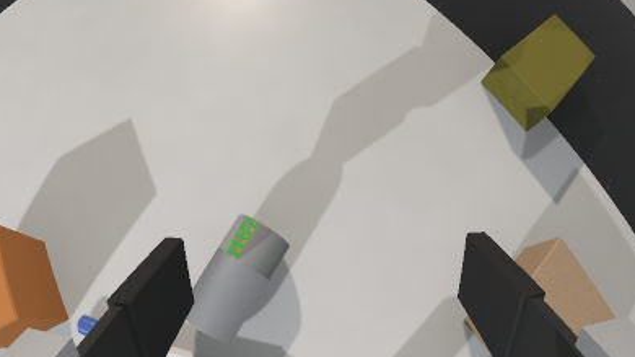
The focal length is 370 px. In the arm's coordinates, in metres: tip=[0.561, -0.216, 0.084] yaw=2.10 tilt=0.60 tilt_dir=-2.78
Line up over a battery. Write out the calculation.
Battery: at (235, 277)
Where the gripper would land if it went straight down: (313, 282)
Offset right in the picture ≈ -0.033 m
Offset up in the picture ≈ -0.001 m
Picture right, in the arm's axes = (cos(yaw), sin(yaw)) = (cos(2.10), sin(2.10)) = (-0.505, 0.863)
Picture up, in the arm's axes = (-sin(yaw), cos(yaw)) = (-0.863, -0.505)
Move = offset right · picture right + offset up · picture up = -0.033 · (-0.505, 0.863) + (-0.001) · (-0.863, -0.505) = (0.018, -0.028) m
New position = tip + move = (0.561, -0.216) + (0.018, -0.028) = (0.579, -0.244) m
Length of the move = √(0.018² + (-0.028)²) = 0.033 m
Lined up before moving (within 0.02 m)? 0.033 ≥ 0.02, so no
